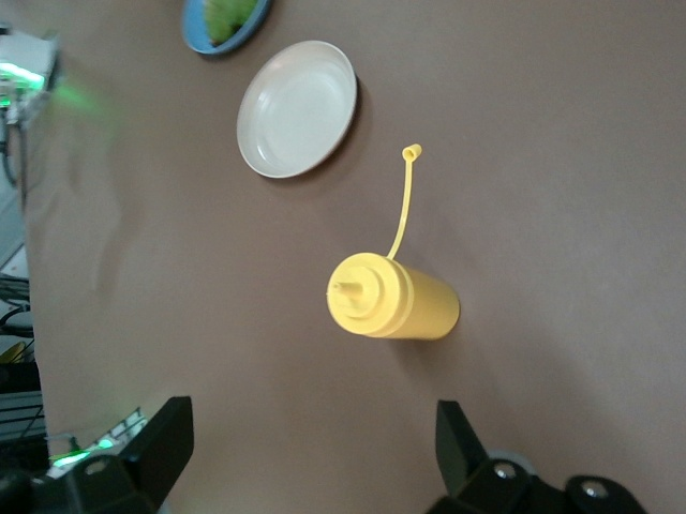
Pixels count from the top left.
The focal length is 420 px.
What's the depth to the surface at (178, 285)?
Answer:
654mm.
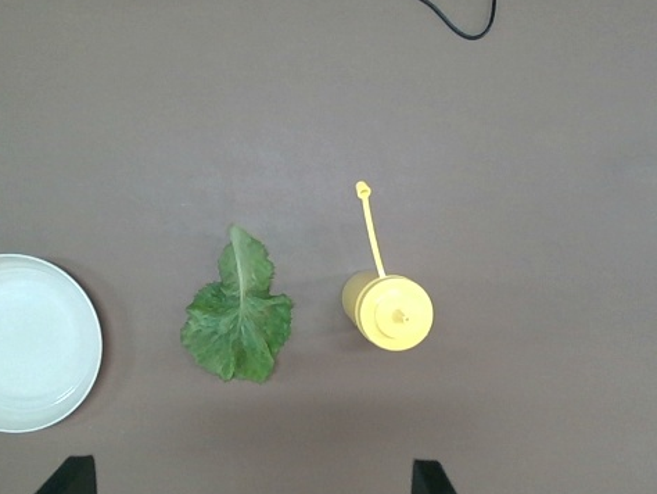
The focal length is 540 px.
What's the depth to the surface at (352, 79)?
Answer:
614mm.
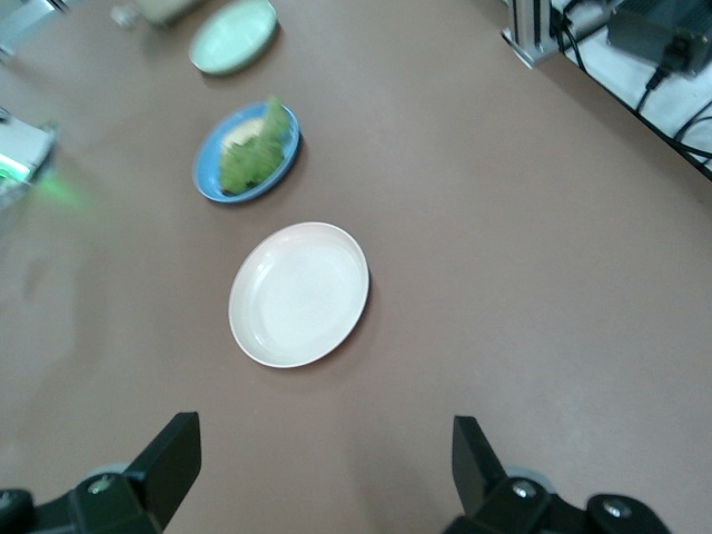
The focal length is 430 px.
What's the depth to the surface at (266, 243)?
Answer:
600mm.
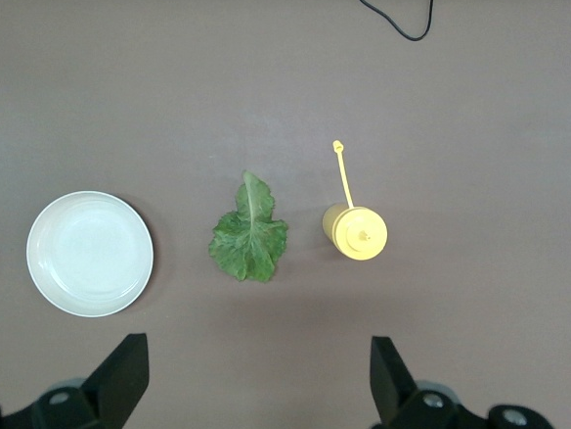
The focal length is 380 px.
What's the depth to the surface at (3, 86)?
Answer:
597mm.
